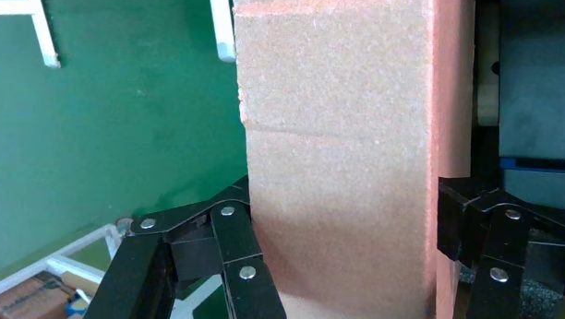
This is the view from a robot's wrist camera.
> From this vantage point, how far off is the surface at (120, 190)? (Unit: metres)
1.97 meters
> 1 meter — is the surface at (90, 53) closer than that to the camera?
no
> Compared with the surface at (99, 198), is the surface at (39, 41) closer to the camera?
yes
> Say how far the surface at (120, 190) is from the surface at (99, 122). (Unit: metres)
0.34 meters
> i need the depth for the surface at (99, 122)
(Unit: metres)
1.83 meters
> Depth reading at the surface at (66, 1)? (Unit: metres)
1.63 meters
